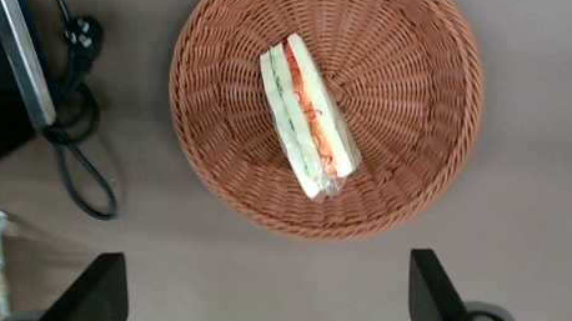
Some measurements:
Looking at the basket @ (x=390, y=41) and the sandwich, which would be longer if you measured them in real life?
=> the basket
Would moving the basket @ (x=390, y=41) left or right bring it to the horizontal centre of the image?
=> left
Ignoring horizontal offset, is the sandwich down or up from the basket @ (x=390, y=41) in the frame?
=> down
